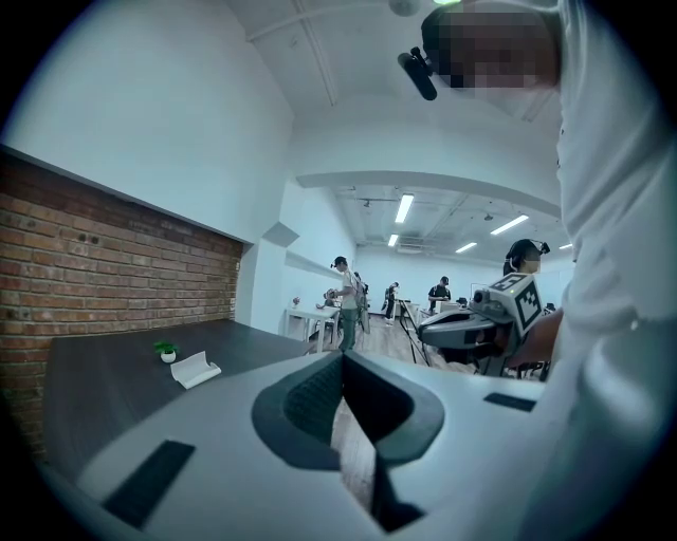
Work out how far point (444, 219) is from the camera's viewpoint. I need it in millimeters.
around 3703 mm

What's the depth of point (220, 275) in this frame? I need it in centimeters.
around 107.1 cm

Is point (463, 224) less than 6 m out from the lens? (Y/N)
Y

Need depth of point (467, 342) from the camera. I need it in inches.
around 6.3 in

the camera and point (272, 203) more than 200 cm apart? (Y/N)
N

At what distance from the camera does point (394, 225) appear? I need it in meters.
around 4.392 m

